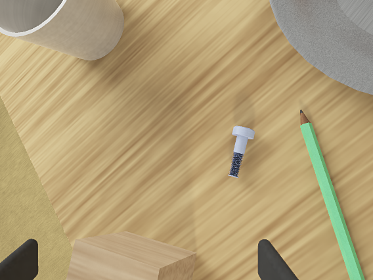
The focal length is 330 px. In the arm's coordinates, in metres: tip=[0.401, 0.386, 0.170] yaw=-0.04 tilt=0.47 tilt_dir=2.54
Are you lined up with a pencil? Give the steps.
Pencil: pixel (331, 200)
Going straight down, the gripper lands at: (208, 237)
Gap right in the picture ≈ 0.082 m
Gap up in the picture ≈ 0.025 m
Picture right, in the arm's axes = (cos(yaw), sin(yaw)) = (cos(-0.04), sin(-0.04)) = (0.999, -0.040)
Picture up, in the arm's axes = (-sin(yaw), cos(yaw)) = (0.040, 0.999)
Move = gap right × picture right + gap up × picture up = 0.082 × (0.999, -0.040) + 0.025 × (0.040, 0.999) = (0.083, 0.022) m
New position = tip + move = (0.401, 0.386) + (0.083, 0.022) = (0.484, 0.408) m
Length of the move = √(0.083² + 0.022²) = 0.086 m
Lined up (within 0.02 m)? 0.086 ≥ 0.02, so no
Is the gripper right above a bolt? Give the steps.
Bolt: pixel (239, 147)
Going straight down, the gripper lands at: (208, 237)
Gap right in the picture ≈ 0.029 m
Gap up in the picture ≈ 0.061 m
Picture right, in the arm's axes = (cos(yaw), sin(yaw)) = (cos(-0.04), sin(-0.04)) = (0.999, -0.040)
Picture up, in the arm's axes = (-sin(yaw), cos(yaw)) = (0.040, 0.999)
Move = gap right × picture right + gap up × picture up = 0.029 × (0.999, -0.040) + 0.061 × (0.040, 0.999) = (0.031, 0.060) m
New position = tip + move = (0.401, 0.386) + (0.031, 0.060) = (0.432, 0.446) m
Length of the move = √(0.031² + 0.060²) = 0.068 m
Lined up (within 0.02 m)? 0.068 ≥ 0.02, so no
